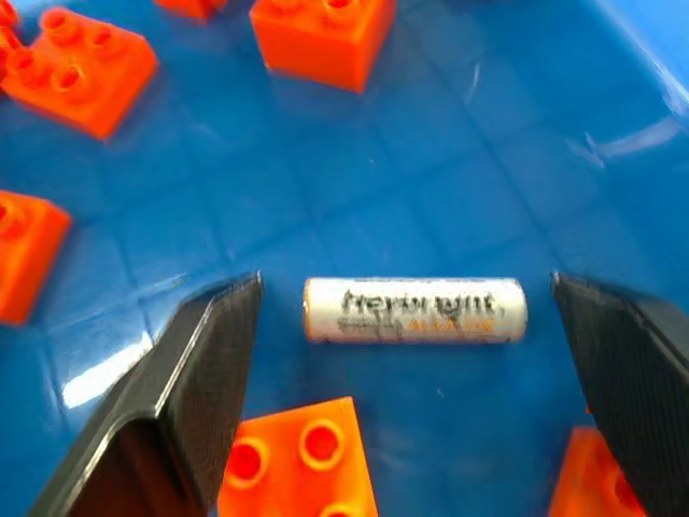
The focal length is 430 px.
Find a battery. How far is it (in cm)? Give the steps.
Location: (346, 309)
Edge pixels: (304, 310), (526, 310)
Size in the image = 526 − 304 = 222 px
Actual size ≈ 5.0 cm
Distance = focal length × actual size ÷ size in the image = 430 × 5.0 ÷ 222 = 9.7 cm
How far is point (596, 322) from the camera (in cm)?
8.1
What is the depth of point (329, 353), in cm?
10.3
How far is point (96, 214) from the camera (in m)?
0.12
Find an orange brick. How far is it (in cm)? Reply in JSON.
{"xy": [326, 42], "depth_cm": 11.4}
